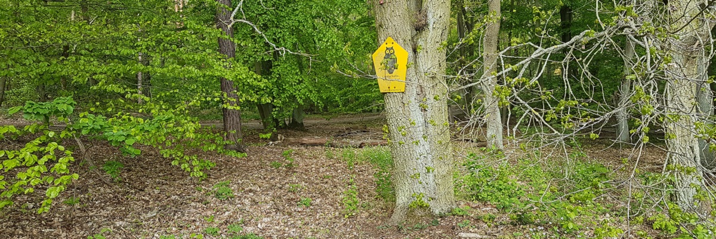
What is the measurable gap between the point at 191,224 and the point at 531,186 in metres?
5.01

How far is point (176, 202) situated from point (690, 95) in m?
6.58

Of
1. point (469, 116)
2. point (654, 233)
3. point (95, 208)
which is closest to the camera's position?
point (469, 116)

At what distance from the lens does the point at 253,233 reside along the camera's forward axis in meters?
4.81

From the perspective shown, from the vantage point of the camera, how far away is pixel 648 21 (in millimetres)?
2611

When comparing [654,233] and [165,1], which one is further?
[165,1]

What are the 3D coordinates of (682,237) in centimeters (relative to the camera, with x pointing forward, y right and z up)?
(341, 298, -108)

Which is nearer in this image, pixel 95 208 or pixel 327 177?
pixel 95 208

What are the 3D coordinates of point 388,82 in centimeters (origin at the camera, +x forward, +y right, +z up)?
(412, 33, 41)

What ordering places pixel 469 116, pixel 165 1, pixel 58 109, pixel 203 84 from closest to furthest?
1. pixel 469 116
2. pixel 58 109
3. pixel 165 1
4. pixel 203 84

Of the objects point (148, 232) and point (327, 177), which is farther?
point (327, 177)

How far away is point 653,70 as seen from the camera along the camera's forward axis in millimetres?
2320

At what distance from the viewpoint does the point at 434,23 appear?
4051 mm

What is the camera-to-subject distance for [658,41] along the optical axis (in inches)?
98.1

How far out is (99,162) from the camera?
21.9 feet

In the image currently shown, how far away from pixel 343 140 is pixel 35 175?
847 cm

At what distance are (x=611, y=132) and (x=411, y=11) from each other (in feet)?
38.4

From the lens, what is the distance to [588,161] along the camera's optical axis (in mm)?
7617

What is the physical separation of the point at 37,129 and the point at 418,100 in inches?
156

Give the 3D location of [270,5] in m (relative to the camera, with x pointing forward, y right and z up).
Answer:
(10.01, -2.36, 3.08)

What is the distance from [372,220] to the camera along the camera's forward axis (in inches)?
188

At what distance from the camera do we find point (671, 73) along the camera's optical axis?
2.29 meters

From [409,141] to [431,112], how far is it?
40 cm
